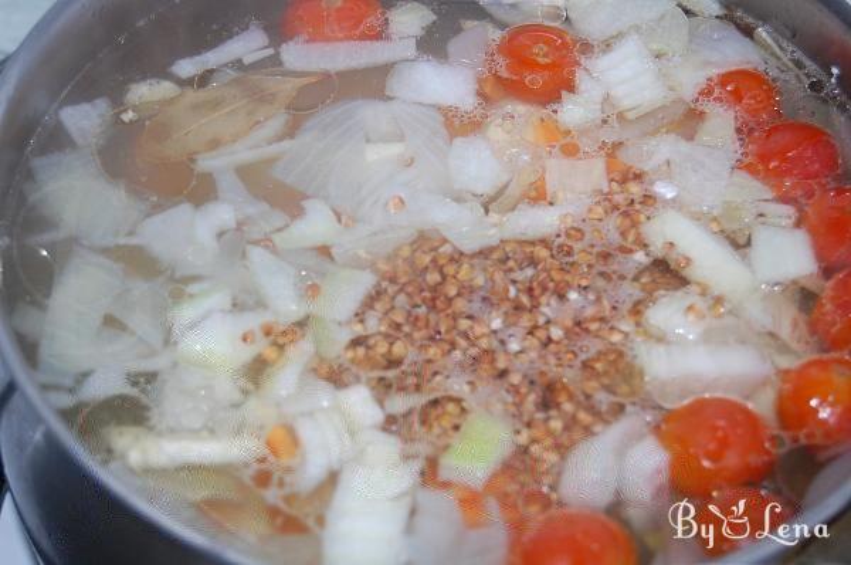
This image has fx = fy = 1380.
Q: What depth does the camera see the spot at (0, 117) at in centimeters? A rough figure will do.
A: Roughly 36cm.
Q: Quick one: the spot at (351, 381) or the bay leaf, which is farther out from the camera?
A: The bay leaf is the more distant one.
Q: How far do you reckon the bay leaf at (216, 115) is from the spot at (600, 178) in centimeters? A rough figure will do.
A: It comes to 11cm.
